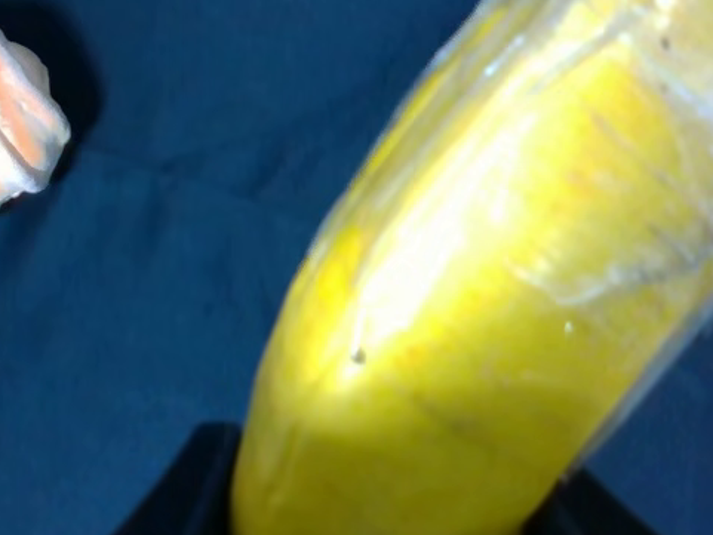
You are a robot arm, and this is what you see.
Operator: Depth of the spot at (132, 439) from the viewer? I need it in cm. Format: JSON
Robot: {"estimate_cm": 30.8}
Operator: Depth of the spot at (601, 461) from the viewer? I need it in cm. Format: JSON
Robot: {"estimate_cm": 30.0}
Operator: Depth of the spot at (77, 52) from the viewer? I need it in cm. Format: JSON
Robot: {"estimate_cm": 30.1}
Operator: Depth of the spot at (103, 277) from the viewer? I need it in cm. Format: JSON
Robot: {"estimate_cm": 30.6}
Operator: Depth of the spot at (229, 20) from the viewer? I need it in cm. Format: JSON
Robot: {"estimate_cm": 29.8}
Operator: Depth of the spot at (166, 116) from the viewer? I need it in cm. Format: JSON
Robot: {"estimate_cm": 30.1}
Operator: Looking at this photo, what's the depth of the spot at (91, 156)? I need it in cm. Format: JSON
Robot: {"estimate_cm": 30.3}
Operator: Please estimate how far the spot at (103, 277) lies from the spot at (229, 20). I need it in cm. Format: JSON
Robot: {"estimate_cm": 9.7}
